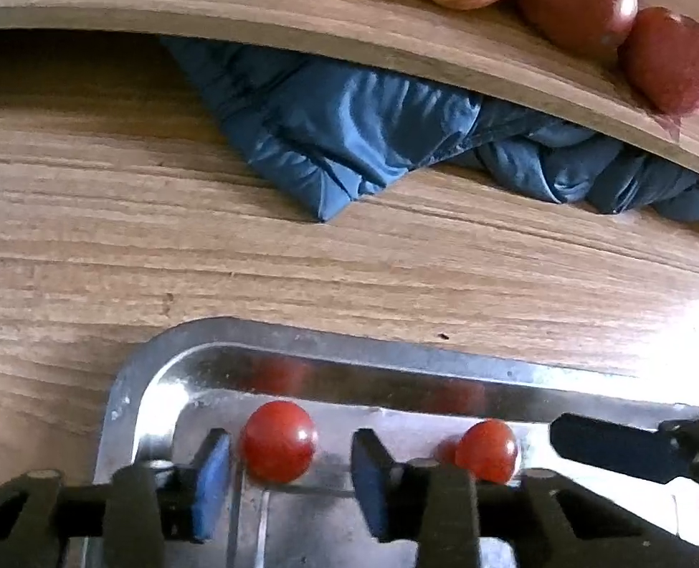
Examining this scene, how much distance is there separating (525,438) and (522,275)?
0.269 ft

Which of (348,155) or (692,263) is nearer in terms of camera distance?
(348,155)

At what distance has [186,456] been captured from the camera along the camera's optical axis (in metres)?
0.16

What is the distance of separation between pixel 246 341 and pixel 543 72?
0.18 metres

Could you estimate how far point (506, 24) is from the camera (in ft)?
0.79

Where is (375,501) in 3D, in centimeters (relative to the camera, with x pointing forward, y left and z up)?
(11.0, -0.6, -4.8)

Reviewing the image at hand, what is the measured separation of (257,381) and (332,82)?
12.5 cm

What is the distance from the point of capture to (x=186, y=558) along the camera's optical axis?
144mm

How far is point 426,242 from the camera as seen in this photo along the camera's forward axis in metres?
0.24

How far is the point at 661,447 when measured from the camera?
0.16 metres

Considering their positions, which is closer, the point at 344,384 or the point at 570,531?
the point at 570,531

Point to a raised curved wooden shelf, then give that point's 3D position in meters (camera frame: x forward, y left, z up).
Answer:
(214, 8), at (0.184, 0.050, 0.109)

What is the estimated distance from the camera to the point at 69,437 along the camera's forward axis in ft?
0.50

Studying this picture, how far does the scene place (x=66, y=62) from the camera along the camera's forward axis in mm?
234

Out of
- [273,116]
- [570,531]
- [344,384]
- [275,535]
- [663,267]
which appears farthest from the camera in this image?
[663,267]

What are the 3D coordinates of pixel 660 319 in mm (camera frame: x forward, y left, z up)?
(266, -179, -18)

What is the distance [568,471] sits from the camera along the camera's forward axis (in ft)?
0.66
